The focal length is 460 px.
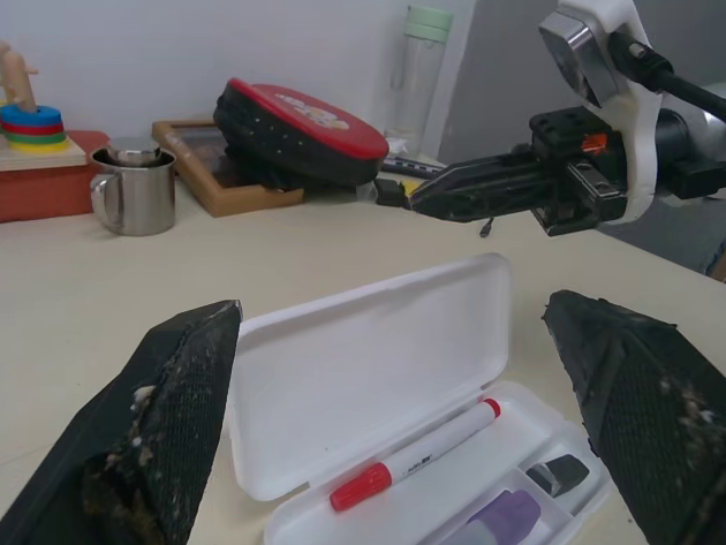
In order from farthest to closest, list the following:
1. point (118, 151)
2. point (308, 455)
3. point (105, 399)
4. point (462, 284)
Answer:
point (118, 151)
point (462, 284)
point (308, 455)
point (105, 399)

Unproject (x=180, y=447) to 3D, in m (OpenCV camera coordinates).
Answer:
(-0.027, 0.026, 0.068)

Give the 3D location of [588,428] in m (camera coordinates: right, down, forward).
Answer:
(0.043, 0.030, 0.087)

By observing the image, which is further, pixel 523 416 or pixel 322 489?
pixel 523 416

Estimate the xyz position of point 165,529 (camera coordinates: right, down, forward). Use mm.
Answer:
(-28, 36, 63)

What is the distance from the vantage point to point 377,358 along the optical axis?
24.7 cm

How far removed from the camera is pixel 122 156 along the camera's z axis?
1.396ft

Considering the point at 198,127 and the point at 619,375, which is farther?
the point at 198,127

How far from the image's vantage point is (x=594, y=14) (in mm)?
185

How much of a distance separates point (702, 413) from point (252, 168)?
0.543 metres

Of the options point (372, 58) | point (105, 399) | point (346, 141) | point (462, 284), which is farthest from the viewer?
point (372, 58)

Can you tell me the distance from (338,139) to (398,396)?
0.374m

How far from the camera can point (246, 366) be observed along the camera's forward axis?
198 mm

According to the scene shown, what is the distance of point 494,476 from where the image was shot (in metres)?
0.265

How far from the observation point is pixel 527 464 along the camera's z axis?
272 mm

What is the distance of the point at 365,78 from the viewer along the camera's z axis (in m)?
0.821

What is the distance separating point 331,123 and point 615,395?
0.570m

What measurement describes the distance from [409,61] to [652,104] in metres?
0.642

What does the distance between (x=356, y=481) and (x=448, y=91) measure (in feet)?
2.973

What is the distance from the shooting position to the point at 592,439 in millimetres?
86

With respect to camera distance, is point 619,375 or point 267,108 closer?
point 619,375

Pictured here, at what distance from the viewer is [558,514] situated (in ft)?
0.822
